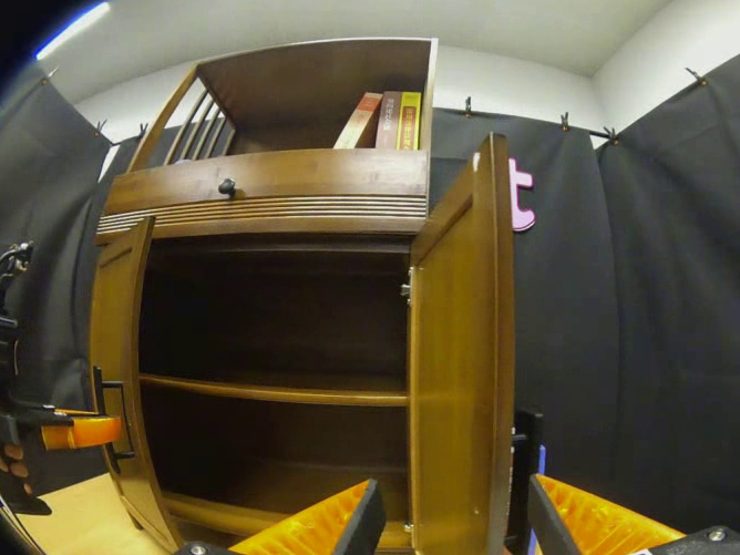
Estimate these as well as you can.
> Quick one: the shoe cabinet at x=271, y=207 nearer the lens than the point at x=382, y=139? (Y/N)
Y
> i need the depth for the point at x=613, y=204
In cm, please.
100.3
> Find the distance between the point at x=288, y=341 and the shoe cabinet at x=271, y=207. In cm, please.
47.5
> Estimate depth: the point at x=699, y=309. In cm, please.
58.3
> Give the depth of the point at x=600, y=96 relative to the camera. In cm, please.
171.2
